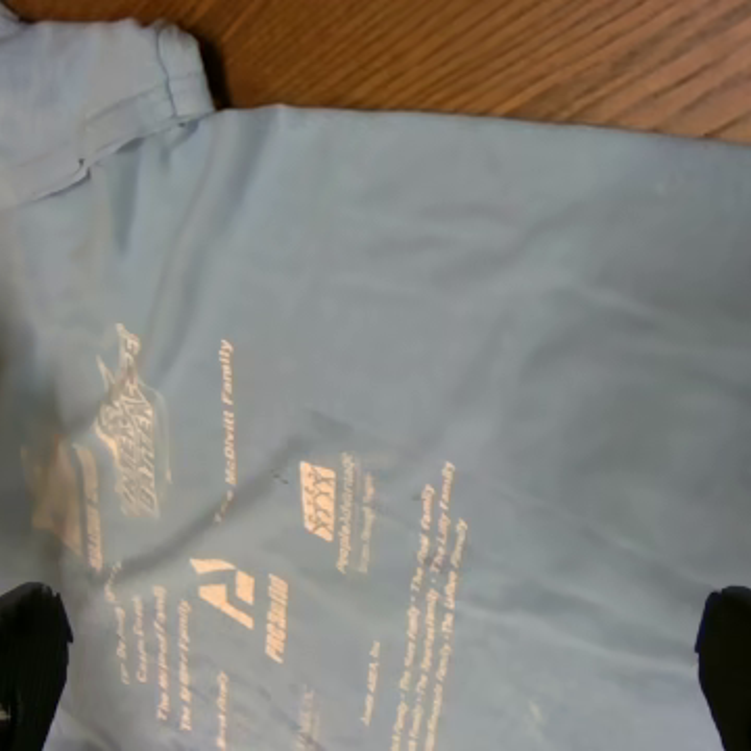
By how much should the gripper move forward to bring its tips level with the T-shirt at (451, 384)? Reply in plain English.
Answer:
Measured along the approach axis, the fingertips are short of the T-shirt at (451, 384) by 166 mm.
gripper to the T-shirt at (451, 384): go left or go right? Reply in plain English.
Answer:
In this image, the T-shirt at (451, 384) sits on the gripper's right.
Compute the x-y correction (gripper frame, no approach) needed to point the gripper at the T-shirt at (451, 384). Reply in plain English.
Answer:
The in-plane displacement from the gripper axis to the T-shirt at (451, 384) amounts to 26 mm to the right and 43 mm down.
